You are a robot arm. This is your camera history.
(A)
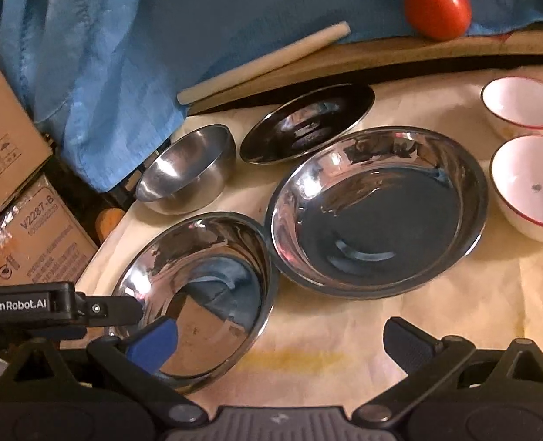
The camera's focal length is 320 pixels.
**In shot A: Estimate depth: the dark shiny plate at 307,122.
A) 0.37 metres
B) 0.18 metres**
A) 0.37 metres

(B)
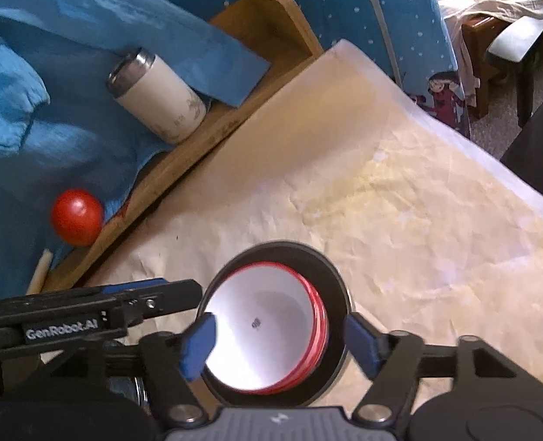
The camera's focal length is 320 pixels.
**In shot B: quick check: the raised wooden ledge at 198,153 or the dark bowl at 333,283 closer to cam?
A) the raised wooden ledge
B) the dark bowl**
B) the dark bowl

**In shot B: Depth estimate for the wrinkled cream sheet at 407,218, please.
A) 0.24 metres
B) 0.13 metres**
A) 0.24 metres

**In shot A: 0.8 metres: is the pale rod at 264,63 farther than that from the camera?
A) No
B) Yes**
A) No

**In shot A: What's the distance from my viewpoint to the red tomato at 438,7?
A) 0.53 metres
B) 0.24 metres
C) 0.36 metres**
B) 0.24 metres

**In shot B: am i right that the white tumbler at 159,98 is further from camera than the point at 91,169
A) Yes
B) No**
B) No

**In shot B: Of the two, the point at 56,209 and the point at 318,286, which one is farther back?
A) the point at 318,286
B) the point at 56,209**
B) the point at 56,209

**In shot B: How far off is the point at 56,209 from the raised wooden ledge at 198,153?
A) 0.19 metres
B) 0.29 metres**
A) 0.19 metres

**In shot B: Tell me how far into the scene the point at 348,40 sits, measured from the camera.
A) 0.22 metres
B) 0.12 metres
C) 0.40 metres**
C) 0.40 metres

